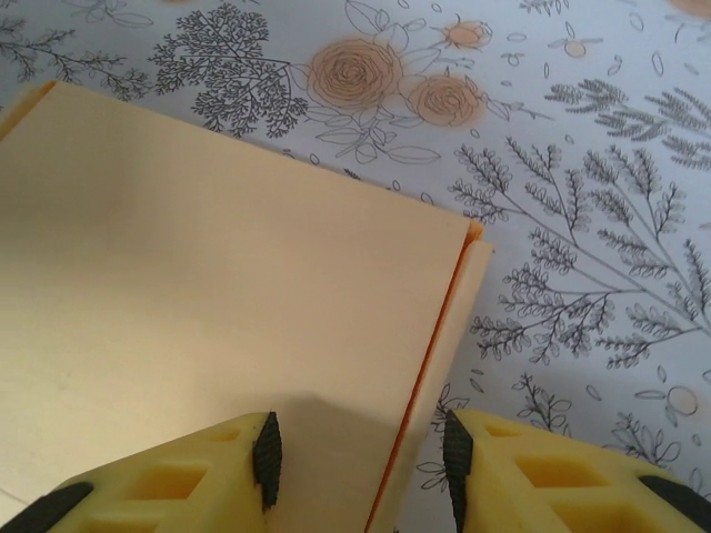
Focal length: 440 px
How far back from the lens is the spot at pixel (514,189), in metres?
Roughly 0.166 metres
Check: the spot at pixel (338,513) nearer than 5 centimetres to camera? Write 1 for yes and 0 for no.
0
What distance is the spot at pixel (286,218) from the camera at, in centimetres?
Roughly 12.1 centimetres
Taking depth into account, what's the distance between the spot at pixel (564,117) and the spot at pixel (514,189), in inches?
Roughly 1.6 inches
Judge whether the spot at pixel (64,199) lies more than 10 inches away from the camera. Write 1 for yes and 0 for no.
0
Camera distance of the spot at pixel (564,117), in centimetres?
Roughly 17.7 centimetres
